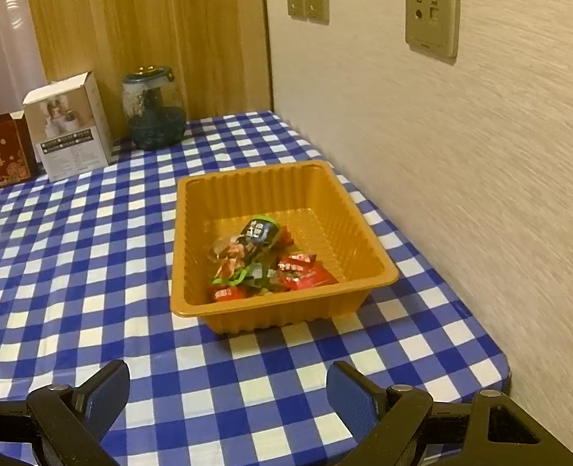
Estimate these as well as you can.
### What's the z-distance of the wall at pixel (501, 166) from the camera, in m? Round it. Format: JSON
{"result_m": 0.34}

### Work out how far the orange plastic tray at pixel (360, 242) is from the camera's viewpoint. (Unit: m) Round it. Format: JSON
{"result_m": 0.44}

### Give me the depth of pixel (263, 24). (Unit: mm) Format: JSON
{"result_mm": 843}

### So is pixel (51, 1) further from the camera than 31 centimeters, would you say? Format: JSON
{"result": true}

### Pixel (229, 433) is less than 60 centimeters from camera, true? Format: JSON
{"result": true}

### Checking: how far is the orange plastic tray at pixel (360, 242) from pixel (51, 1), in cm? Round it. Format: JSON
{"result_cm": 77}

